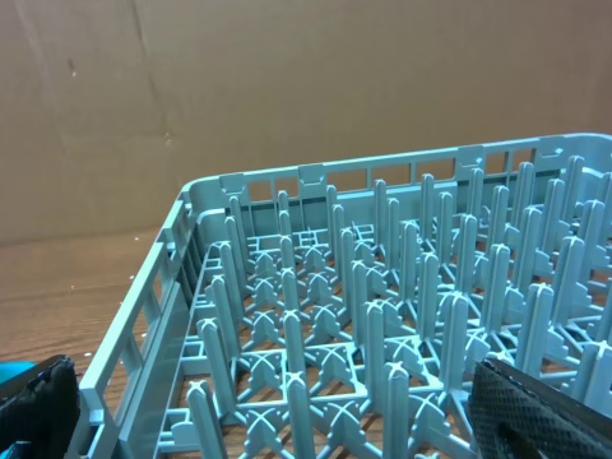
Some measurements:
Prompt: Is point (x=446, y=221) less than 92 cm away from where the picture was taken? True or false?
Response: true

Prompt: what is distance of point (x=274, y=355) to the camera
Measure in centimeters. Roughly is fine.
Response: 34 cm

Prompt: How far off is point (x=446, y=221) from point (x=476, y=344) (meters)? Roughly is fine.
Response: 0.14 m

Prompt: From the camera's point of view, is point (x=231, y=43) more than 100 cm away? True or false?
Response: false

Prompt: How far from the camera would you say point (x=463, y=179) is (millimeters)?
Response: 452 mm

